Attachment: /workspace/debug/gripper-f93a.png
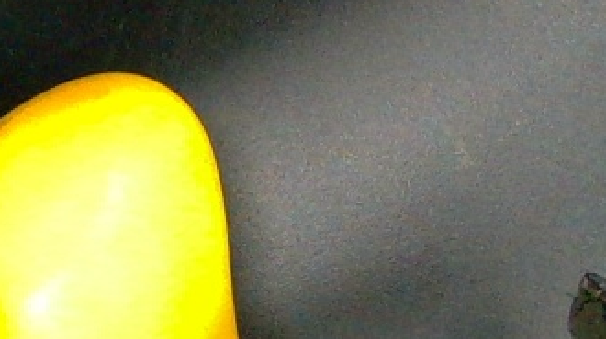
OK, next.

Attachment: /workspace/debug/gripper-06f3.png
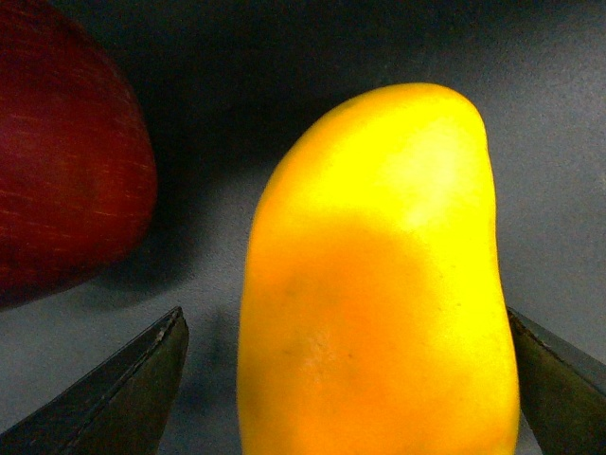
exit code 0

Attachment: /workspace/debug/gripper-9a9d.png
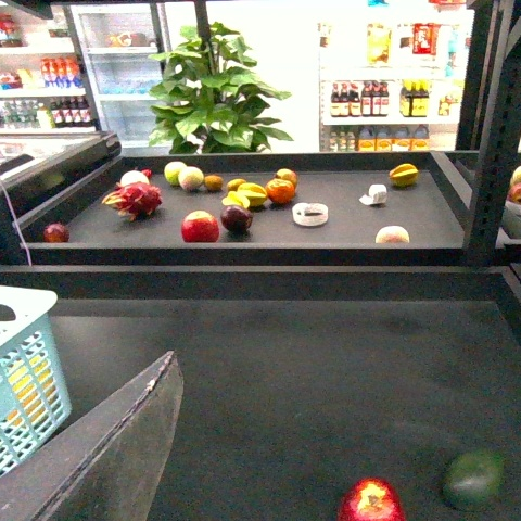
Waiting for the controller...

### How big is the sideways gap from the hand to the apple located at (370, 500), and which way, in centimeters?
right by 5.2

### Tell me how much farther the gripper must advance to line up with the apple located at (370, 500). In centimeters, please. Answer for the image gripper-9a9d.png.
19.0

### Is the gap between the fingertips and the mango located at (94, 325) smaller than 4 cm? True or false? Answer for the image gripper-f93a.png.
true

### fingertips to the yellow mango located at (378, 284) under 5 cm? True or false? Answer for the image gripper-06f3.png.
true

